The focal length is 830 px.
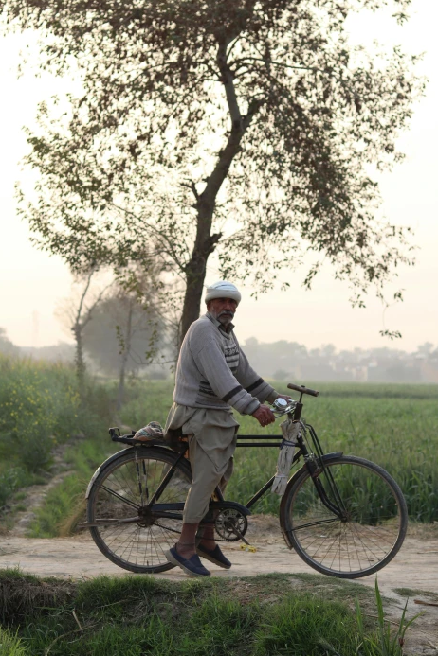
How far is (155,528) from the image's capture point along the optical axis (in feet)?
24.2

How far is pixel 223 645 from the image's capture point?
5.80 meters

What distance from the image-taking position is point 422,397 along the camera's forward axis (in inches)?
2461

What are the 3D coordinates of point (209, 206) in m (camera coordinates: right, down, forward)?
(-0.17, -2.12, 14.50)

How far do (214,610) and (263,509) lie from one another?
6430 mm

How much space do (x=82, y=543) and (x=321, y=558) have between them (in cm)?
378

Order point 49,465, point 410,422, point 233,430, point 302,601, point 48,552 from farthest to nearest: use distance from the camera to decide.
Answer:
point 410,422 → point 49,465 → point 48,552 → point 233,430 → point 302,601

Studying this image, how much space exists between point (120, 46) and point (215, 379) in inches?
355

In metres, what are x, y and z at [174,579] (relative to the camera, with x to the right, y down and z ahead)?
(-0.36, 2.09, 6.88)

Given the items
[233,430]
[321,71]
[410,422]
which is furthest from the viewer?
[410,422]

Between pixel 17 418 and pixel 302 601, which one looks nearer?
pixel 302 601

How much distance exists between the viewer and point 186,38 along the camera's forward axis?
13.5 m

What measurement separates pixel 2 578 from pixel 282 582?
2323mm

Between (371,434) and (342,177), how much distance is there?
7.24 m

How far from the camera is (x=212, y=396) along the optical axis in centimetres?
685

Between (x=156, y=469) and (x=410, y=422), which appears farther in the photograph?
(x=410, y=422)

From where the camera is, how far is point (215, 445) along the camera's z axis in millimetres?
6840

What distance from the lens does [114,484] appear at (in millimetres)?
7288

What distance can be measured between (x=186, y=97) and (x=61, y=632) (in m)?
10.3

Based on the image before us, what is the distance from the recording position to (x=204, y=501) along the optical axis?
22.5 ft

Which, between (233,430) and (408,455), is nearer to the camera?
(233,430)

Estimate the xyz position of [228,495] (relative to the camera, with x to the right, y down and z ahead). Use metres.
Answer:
(0.14, 2.67, 13.23)

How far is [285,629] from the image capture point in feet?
18.5
